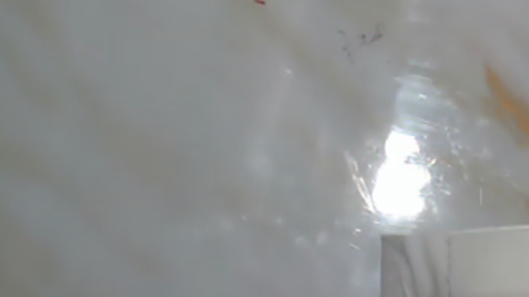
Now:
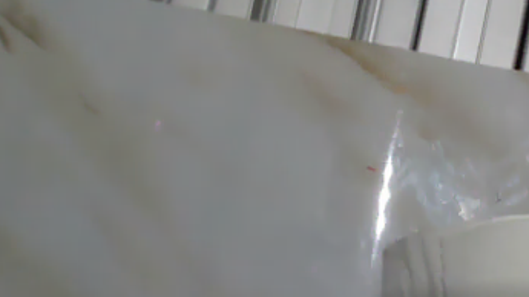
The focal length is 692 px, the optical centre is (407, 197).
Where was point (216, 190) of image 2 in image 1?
[112, 20]
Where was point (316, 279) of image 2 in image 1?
[206, 106]
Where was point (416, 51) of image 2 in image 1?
out of view
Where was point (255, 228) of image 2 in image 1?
[148, 57]
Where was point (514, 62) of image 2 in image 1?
out of view
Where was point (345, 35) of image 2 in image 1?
out of view
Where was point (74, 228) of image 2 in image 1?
out of view
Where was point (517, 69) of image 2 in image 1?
out of view
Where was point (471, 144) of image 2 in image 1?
out of view
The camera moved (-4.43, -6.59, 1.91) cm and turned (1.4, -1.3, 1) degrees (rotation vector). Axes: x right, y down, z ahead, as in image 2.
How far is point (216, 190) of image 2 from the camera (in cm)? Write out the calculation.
In image 1: (112, 20)
Lens distortion: small
Without the rotation = (112, 20) rotated by (-1.4, 1.3, -1) degrees = (129, 44)
Disparity in y = 44 − 190 = -146 px
Pixels from centre = 44 − 197 = -153 px
Depth = (focal length × move down − pixels from centre × move ahead) / disparity = (692 × (-6.59) − (-153) × 1.91) / (-146) = (-4560.28 − (-292.23)) / (-146) = -4268.05 / (-146) = 29.2 cm
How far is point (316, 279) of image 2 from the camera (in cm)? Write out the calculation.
In image 1: (206, 106)
Lens distortion: small
Without the rotation = (206, 106) rotated by (-1.4, 1.3, -1) degrees = (222, 127)
Disparity in y = 127 − 279 = -152 px
Pixels from centre = 127 − 197 = -70 px
Depth = (focal length × move down − pixels from centre × move ahead) / disparity = (692 × (-6.59) − (-70) × 1.91) / (-152) = (-4560.28 − (-133.7)) / (-152) = -4426.58 / (-152) = 29.1 cm
